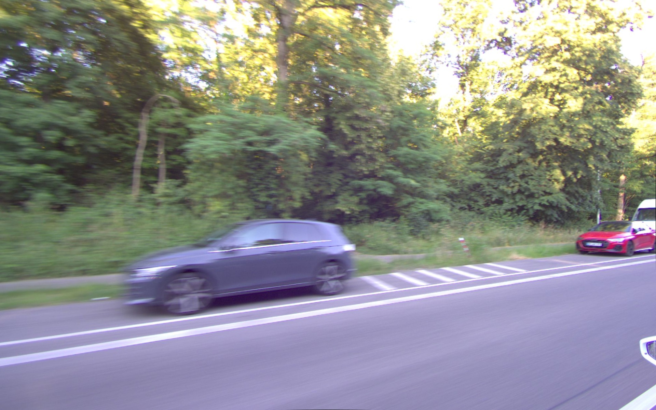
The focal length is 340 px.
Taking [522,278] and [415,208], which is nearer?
[522,278]

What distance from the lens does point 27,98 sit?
1294 centimetres

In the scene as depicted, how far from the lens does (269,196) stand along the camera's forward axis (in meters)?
14.5

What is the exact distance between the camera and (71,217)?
11328 millimetres

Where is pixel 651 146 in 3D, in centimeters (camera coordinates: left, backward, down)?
(-2882, -3025, -528)

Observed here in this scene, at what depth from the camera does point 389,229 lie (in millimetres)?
15880

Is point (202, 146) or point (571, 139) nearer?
point (202, 146)

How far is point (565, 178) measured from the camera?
2296cm

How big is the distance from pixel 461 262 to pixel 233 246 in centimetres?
739

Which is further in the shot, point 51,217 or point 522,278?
point 51,217

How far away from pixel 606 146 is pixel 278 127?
22.7m

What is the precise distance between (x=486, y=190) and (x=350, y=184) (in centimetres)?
1197

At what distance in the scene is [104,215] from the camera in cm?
1070

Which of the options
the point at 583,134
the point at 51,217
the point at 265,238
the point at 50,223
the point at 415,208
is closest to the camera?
the point at 265,238

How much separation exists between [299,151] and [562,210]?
22535 mm

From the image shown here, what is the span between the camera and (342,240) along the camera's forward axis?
6918 mm

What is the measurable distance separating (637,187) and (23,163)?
4718cm

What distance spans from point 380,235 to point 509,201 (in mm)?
13077

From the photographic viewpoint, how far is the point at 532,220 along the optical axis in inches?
940

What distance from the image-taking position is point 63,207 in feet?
38.6

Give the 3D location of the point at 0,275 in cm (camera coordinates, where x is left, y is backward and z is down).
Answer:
(797, -813, 159)

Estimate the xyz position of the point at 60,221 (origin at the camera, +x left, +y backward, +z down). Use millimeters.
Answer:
(8597, -10701, 426)

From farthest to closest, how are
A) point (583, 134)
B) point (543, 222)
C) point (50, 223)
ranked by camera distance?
point (543, 222) → point (583, 134) → point (50, 223)
